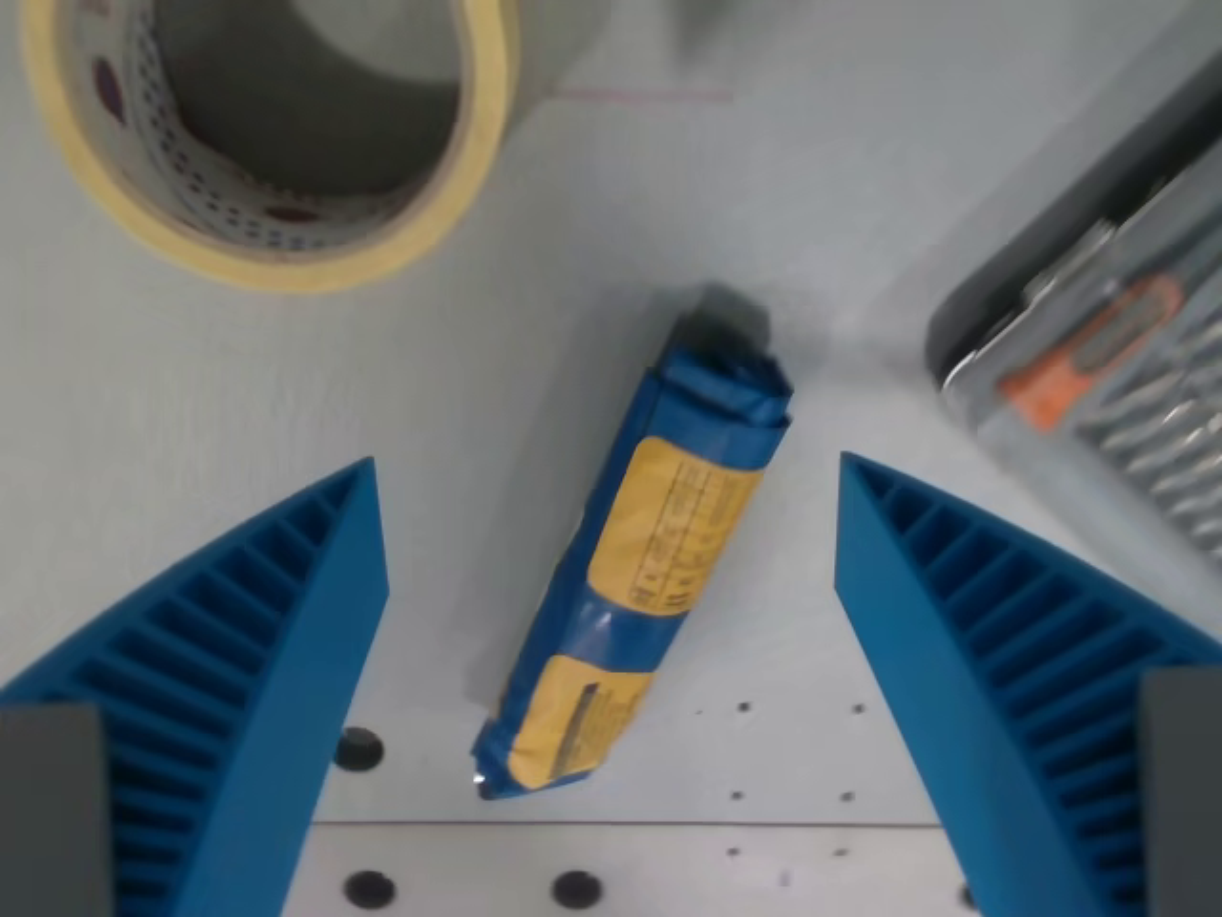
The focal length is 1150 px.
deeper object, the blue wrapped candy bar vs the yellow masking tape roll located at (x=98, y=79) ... blue wrapped candy bar
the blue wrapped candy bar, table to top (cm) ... 3.0
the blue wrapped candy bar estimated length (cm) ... 14.8
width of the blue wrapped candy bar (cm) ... 3.7
